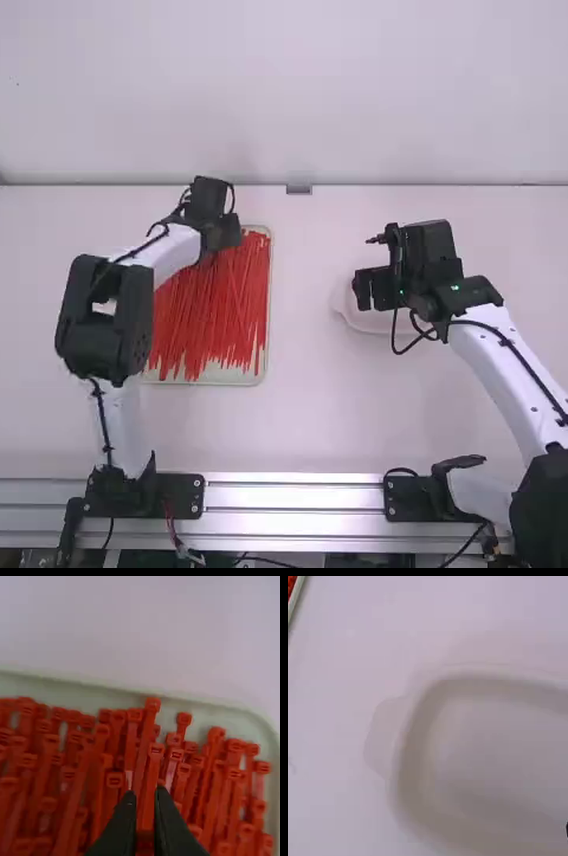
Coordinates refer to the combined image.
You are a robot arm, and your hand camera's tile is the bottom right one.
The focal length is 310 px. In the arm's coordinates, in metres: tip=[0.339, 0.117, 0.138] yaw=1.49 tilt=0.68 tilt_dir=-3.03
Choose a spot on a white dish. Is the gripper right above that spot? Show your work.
White dish: pixel (524, 760)
Spot straight below the gripper: (456, 792)
Offset right in the picture ≈ 0.057 m
Offset up in the picture ≈ 0.026 m
Picture right, in the arm's axes = (cos(yaw), sin(yaw)) = (cos(1.49), sin(1.49)) = (0.081, 0.997)
Picture up, in the arm's axes = (-sin(yaw), cos(yaw)) = (-0.997, 0.081)
Move = offset right × picture right + offset up × picture up = 0.057 × (0.081, 0.997) + 0.026 × (-0.997, 0.081) = (-0.021, 0.059) m
Goal = tip + move = (0.339, 0.117) + (-0.021, 0.059) = (0.318, 0.176) m
Distance to move = √((-0.021)² + 0.059²) = 0.063 m
Lined up (within 0.02 m)? 0.063 ≥ 0.02, so no
